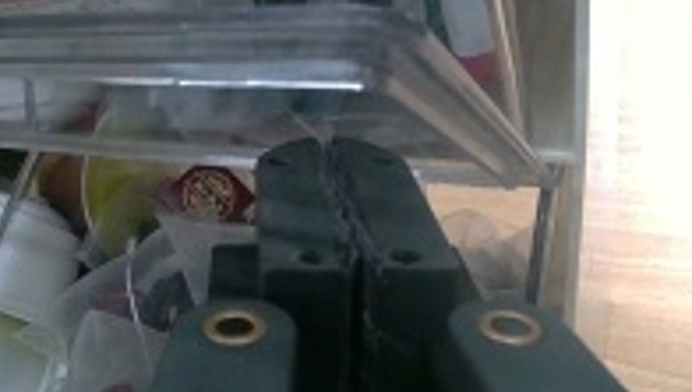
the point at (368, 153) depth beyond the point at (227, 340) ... 5.3 cm
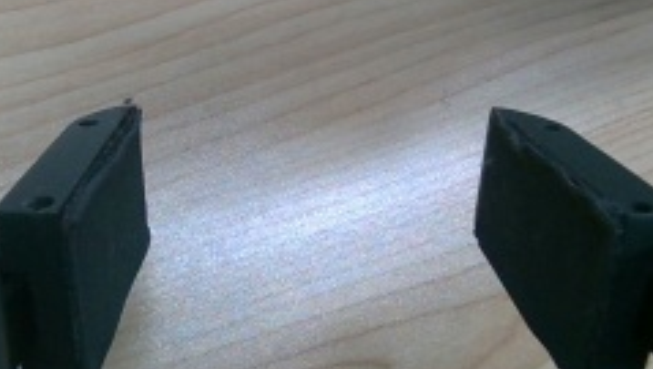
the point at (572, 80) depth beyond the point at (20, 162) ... 5.5 cm
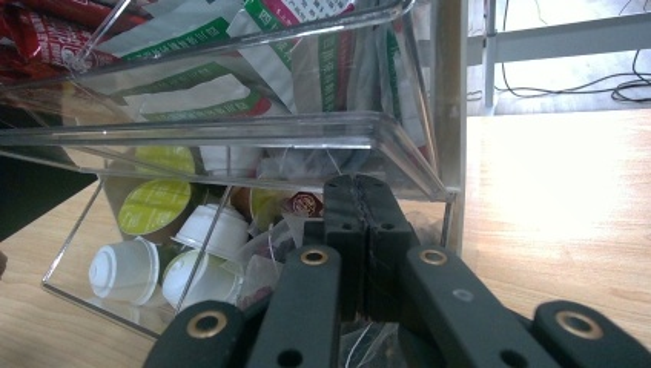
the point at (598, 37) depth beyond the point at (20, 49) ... 130.0 cm
